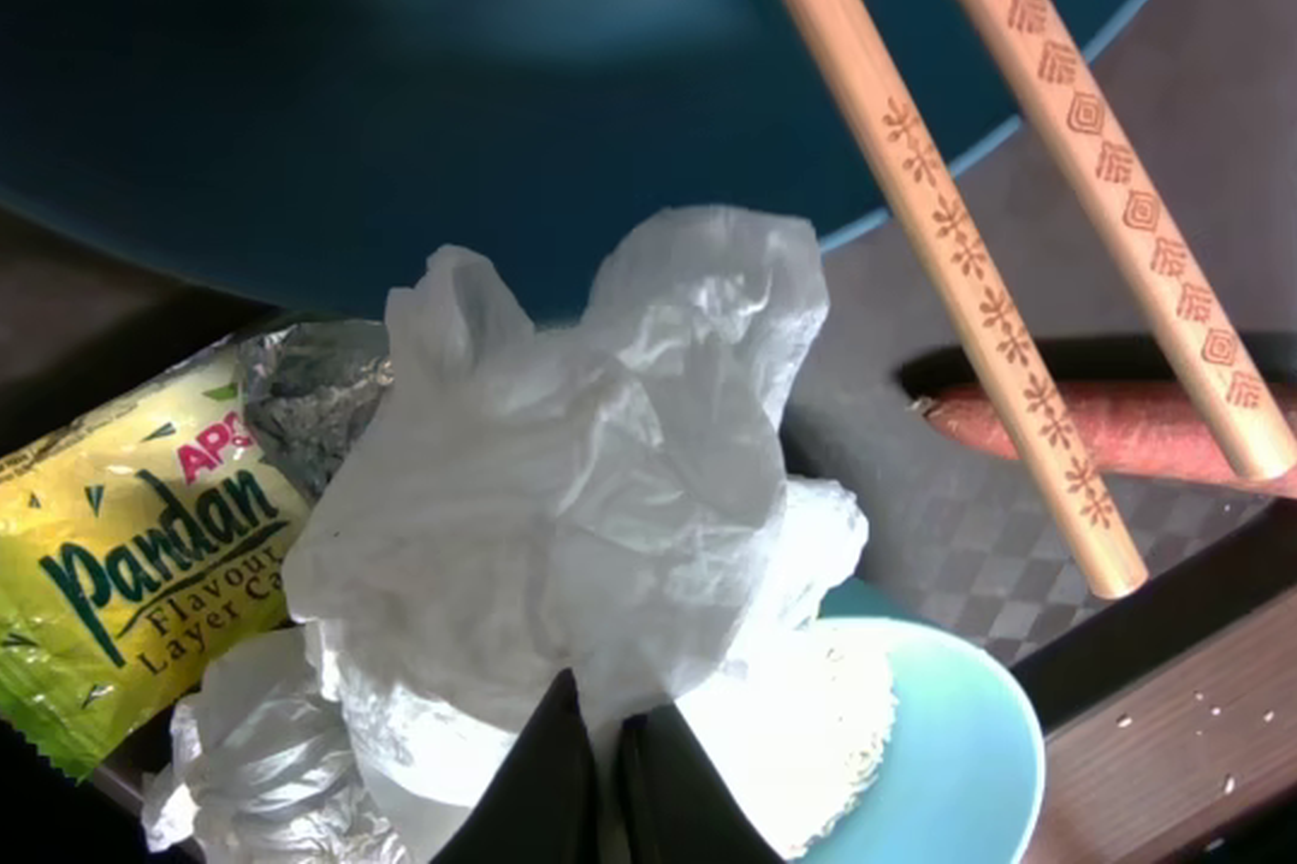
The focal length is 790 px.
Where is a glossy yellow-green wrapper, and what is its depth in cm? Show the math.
Position in the image: (78, 571)
Edge pixels: (30, 446), (157, 708)
Size in pixels = sqrt((157 - 30)^2 + (708 - 446)^2) = 291 px
Actual size: about 5.5 cm
Distance from the camera = focal length * actual size / size in pixels = 790 * 5.5 / 291 = 14.9 cm
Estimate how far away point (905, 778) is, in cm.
19.1
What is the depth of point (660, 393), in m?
0.083
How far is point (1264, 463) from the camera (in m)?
0.103
